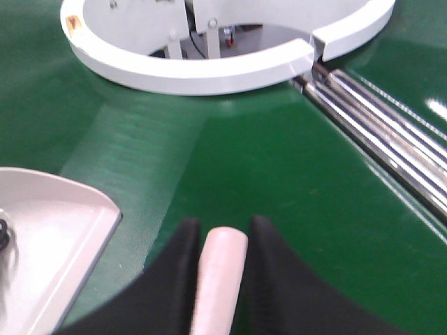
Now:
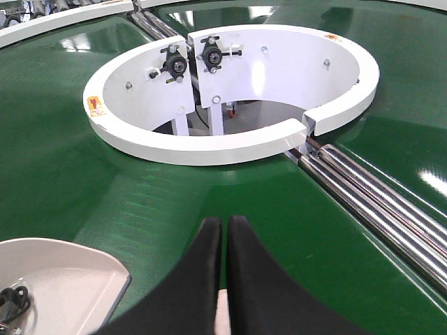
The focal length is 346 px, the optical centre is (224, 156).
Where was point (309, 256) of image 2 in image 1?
[312, 192]
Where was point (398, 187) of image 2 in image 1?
[411, 117]
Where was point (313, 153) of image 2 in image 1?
[319, 80]
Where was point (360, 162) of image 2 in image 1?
[372, 90]
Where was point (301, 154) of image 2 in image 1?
[306, 82]
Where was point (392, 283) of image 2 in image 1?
[400, 220]
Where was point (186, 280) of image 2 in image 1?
on the gripper
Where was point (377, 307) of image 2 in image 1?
[383, 244]
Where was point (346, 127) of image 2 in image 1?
[358, 51]
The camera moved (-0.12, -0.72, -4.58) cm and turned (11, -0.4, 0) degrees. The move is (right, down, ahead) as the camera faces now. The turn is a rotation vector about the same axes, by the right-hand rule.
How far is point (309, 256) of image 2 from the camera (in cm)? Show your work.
In image 1: (312, 192)
Lens distortion: small
Without the rotation = (312, 192) rotated by (-11, 0.4, 0) degrees = (318, 262)
Disparity in x = 318 - 309 = 9 px, too small to triangulate
Depth by eye ≈ 42.4 cm
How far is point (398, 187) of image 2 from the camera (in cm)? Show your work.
In image 1: (411, 117)
Lens distortion: small
Without the rotation = (411, 117) rotated by (-11, 0.4, 0) degrees = (414, 184)
Disparity in x = 414 - 398 = 16 px
Pixels from centre = 414 - 224 = 190 px
Depth = (focal length * move right - pixels from centre * move ahead) / disparity = (346 * (-0.12) - 190 * (-4.58)) / 16 = (-41.52 - (-870.2)) / 16 = 828.68 / 16 = 51.8 cm
